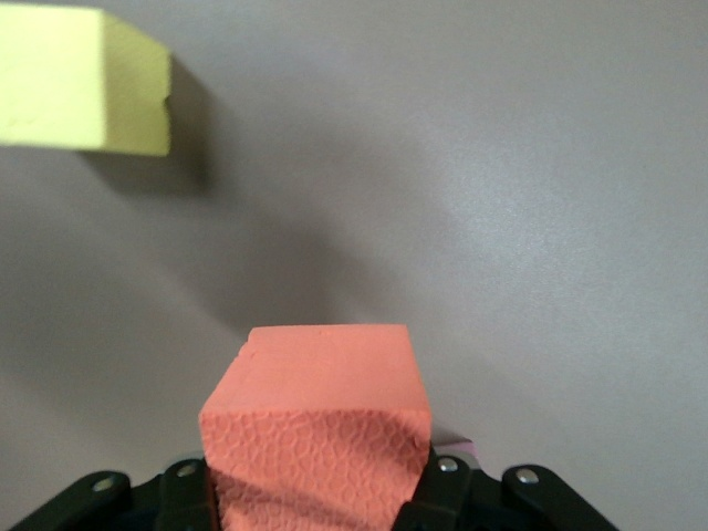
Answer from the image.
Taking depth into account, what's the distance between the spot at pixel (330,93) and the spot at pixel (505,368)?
19.0 cm
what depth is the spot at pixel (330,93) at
23.4 cm
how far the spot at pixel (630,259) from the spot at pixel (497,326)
8.2 cm
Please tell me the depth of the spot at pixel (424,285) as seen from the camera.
25.2 cm
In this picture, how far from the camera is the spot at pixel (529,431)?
26.6 cm
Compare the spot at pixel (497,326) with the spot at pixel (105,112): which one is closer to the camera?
the spot at pixel (105,112)
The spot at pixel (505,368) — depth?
25.9 cm
